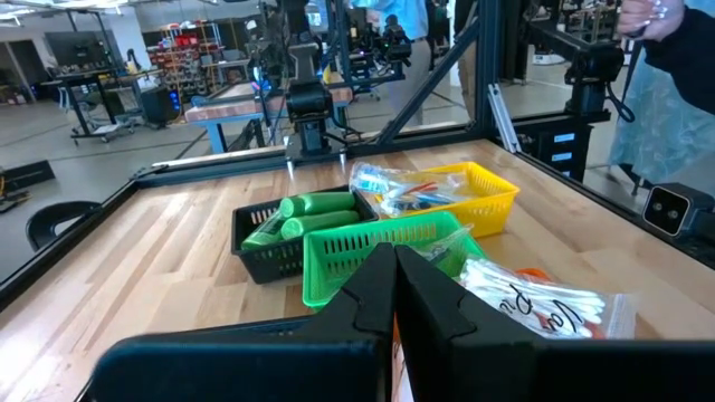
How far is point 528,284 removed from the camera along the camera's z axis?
23.7 centimetres

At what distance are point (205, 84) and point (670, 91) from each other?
422.9cm

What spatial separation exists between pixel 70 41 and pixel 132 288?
4.859 m

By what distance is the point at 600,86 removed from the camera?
75.4cm

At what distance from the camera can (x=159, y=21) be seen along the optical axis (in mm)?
3985

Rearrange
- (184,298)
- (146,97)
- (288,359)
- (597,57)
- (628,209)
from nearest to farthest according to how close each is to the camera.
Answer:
(288,359)
(184,298)
(628,209)
(597,57)
(146,97)

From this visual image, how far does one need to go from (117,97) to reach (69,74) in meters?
0.523

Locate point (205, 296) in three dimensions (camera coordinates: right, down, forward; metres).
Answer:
(-0.166, 0.099, 0.387)

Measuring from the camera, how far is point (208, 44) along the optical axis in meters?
4.029

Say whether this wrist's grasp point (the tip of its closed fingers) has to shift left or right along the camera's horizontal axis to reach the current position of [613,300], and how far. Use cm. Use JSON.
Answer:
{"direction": "right", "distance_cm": 14.5}

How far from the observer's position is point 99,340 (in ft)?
1.128

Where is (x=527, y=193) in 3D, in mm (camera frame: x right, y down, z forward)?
(243, -16, 522)

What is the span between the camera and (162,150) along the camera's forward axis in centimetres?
412.4

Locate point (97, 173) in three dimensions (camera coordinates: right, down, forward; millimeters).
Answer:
(-2748, -324, 3759)

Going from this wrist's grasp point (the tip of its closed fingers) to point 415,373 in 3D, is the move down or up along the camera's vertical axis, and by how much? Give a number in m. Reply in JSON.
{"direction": "down", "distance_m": 0.019}

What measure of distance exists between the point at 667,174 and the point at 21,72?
6.132 m

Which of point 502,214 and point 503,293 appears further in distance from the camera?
point 502,214

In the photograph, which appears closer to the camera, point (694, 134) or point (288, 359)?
point (288, 359)

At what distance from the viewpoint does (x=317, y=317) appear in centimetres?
6.5

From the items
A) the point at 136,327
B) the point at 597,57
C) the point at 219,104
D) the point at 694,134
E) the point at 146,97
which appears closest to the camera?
the point at 136,327

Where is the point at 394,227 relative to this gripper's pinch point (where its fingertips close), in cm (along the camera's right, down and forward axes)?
(2.6, 0.4, 26.4)

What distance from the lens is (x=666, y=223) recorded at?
377 millimetres

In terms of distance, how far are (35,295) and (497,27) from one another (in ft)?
2.687

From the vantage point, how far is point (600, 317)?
0.696 ft

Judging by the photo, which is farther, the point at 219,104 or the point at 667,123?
the point at 667,123

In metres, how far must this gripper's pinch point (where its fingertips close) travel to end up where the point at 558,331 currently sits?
0.154

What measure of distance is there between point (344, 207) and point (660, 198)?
1.126 feet
